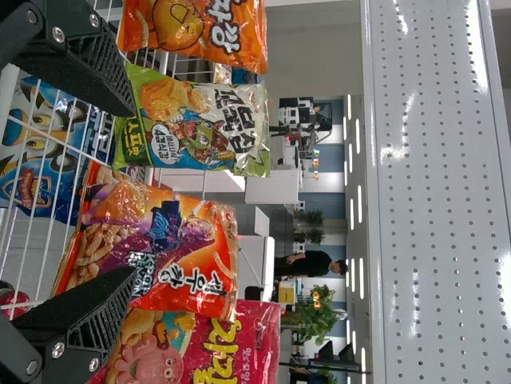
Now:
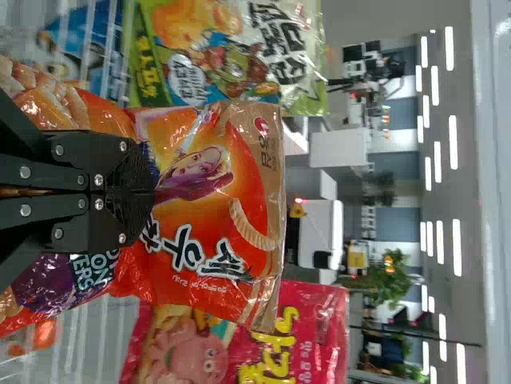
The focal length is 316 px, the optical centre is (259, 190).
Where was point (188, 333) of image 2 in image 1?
[150, 346]
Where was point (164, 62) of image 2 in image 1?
[147, 130]
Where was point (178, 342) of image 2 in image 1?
[142, 354]
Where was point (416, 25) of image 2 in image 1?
[341, 89]
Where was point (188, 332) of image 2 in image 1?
[150, 346]
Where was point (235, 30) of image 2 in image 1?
[203, 109]
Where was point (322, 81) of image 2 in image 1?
[266, 150]
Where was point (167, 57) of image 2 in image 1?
[150, 126]
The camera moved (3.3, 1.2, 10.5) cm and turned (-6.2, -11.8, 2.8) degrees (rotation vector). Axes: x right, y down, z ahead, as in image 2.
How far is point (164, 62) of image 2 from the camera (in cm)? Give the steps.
Match in image 1: (147, 130)
Lens distortion: small
Corrected for the turn = (147, 130) rotated by (6.2, 11.8, -2.8) degrees = (211, 102)
Shift in x = 211 - 164 = 47 px
Pixels from centre = 211 - 259 = -48 px
Depth = (focal length * move right - pixels from centre * move ahead) / shift = (316 * 3.3 - (-48) * 10.5) / 47 = (1042.8 - (-504)) / 47 = 1546.8 / 47 = 32.9 cm
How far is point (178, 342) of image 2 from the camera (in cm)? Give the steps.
Match in image 1: (142, 354)
Lens distortion: small
Corrected for the turn = (142, 354) rotated by (6.2, 11.8, -2.8) degrees = (222, 309)
Shift in x = 222 - 178 = 44 px
Pixels from centre = 222 - 259 = -37 px
Depth = (focal length * move right - pixels from centre * move ahead) / shift = (316 * 3.3 - (-37) * 10.5) / 44 = (1042.8 - (-388.5)) / 44 = 1431.3 / 44 = 32.5 cm
